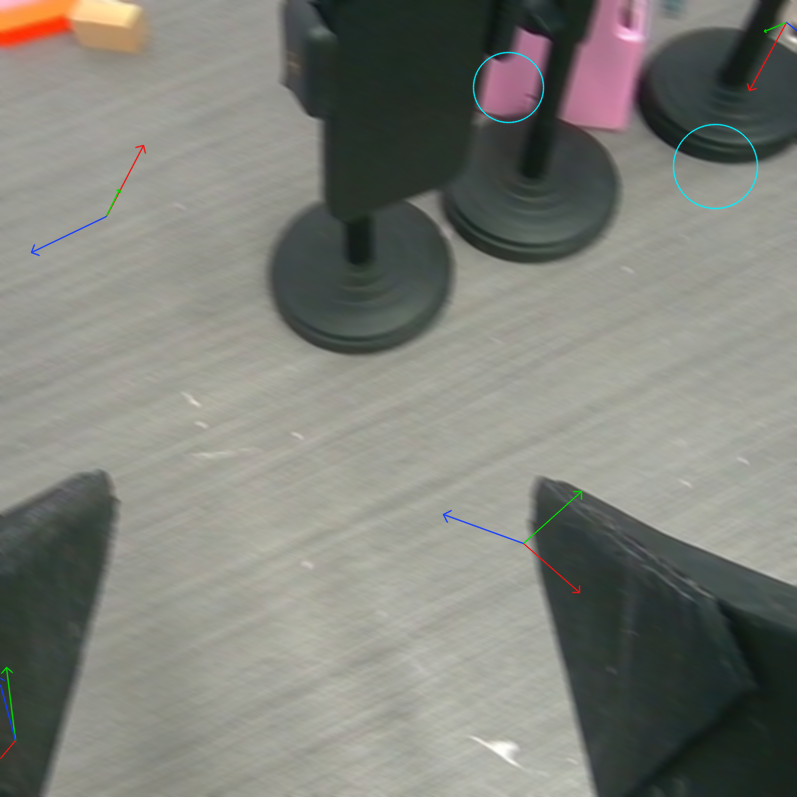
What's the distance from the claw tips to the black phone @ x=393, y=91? 18.4 cm
